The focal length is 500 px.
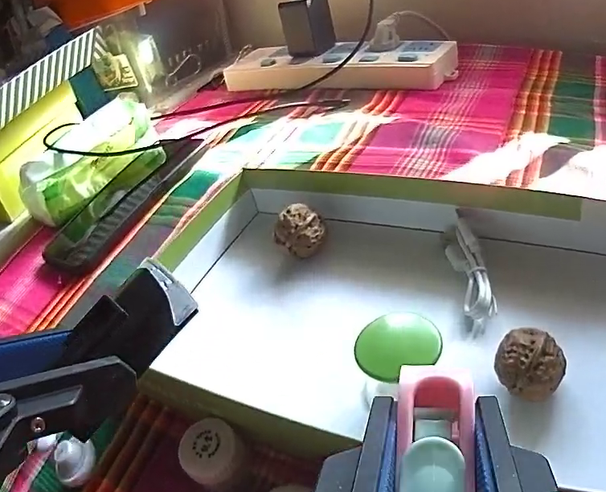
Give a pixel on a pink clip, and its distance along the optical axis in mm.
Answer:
[434, 457], 97 mm

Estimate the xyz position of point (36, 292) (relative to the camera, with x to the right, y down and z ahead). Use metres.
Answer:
(-0.215, 0.030, 0.351)

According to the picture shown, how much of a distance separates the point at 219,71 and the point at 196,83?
0.034 metres

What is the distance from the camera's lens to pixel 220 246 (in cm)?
30.2

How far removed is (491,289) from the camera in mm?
215

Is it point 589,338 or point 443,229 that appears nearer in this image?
point 589,338

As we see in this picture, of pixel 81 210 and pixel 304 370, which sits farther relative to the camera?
pixel 81 210

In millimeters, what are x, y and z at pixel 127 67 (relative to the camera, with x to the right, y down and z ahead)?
(-241, -232, 595)

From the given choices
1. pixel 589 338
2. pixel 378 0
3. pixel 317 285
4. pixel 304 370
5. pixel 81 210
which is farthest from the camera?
pixel 378 0

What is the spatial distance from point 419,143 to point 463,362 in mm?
196

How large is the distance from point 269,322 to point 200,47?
1.720 ft

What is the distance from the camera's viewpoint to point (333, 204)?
29.1cm

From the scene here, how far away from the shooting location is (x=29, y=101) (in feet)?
1.458

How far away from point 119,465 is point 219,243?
0.142 meters

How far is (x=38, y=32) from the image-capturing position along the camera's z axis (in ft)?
1.888

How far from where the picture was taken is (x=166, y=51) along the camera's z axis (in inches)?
23.88

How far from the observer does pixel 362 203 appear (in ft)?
0.917

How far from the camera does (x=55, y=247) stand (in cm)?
37.4
